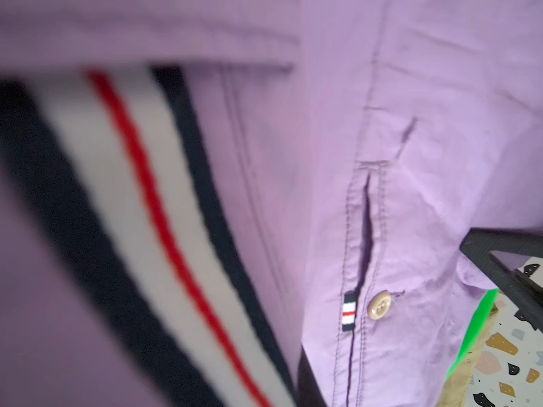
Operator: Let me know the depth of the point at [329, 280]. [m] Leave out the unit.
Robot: 0.114
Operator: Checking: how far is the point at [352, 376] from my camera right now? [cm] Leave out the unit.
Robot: 14.5
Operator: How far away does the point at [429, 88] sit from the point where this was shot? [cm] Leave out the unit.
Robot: 9.2
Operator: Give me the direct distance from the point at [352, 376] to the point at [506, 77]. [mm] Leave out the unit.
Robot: 168
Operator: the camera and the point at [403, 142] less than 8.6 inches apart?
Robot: yes
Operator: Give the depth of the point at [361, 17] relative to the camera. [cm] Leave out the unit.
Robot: 7.4
